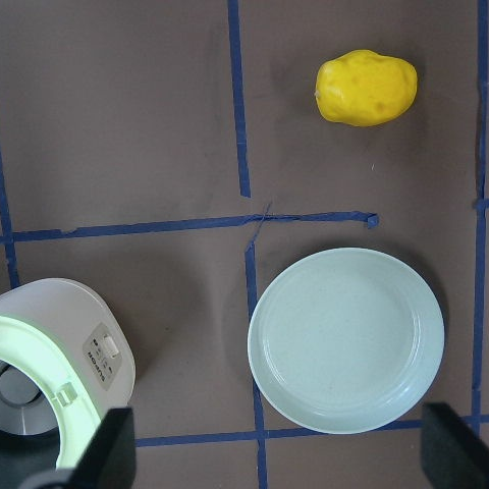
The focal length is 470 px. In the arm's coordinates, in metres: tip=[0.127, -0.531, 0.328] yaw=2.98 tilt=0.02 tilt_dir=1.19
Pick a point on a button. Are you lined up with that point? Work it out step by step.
Button: pixel (111, 350)
Spot straight below the gripper: (253, 264)
Gap right in the image ≈ -0.128 m
Gap up in the image ≈ -0.063 m
Image right, in the arm's axes = (cos(yaw), sin(yaw)) = (cos(2.98), sin(2.98)) = (-0.987, 0.161)
Image up, in the arm's axes = (-sin(yaw), cos(yaw)) = (-0.161, -0.987)
Move = gap right × image right + gap up × image up = -0.128 × (-0.987, 0.161) + (-0.063) × (-0.161, -0.987) = (0.136, 0.042) m
New position = tip + move = (0.127, -0.531) + (0.136, 0.042) = (0.263, -0.489) m
Length of the move = √(0.136² + 0.042²) = 0.142 m
Lined up (within 0.02 m)? 0.142 ≥ 0.02, so no
